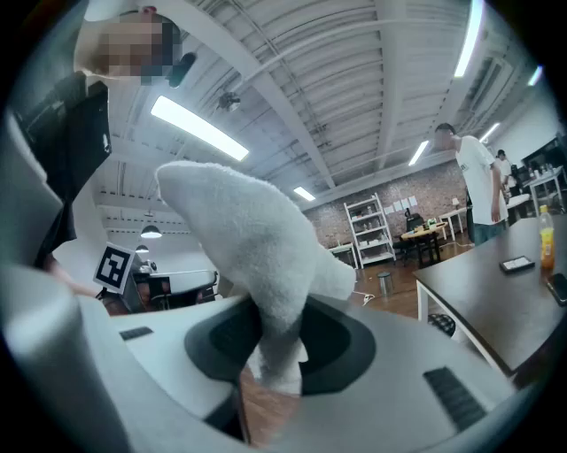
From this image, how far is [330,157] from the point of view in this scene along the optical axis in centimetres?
305.0

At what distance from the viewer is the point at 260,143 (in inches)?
85.43

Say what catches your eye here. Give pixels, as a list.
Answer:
- cloth (250, 244)

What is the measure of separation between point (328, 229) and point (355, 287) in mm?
2479

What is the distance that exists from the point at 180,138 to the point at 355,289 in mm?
4010

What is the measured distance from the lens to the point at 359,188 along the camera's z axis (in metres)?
4.116

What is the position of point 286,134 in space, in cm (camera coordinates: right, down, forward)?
(6.0, -160.1, 207.3)

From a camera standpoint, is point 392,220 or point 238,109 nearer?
point 238,109

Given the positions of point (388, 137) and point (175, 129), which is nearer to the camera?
point (175, 129)

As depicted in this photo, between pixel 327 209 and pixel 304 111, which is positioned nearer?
pixel 304 111

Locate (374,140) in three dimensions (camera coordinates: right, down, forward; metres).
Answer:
(2.169, -2.037, 2.508)

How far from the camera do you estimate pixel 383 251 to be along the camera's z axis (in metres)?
3.653

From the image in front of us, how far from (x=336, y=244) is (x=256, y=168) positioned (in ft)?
11.531

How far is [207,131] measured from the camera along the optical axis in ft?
3.663

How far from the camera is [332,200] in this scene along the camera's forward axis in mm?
4568

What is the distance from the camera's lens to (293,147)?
2451 mm

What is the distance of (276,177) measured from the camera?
3.478m

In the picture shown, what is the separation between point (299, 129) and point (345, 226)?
355.8cm
